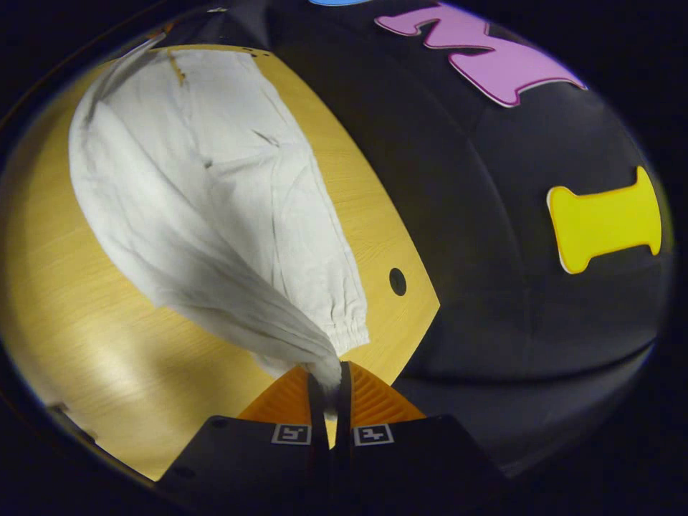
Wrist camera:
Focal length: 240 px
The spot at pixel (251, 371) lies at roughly 19 cm from the camera.
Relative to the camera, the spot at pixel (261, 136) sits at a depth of 28 cm.
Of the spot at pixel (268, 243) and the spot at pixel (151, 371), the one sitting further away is the spot at pixel (268, 243).
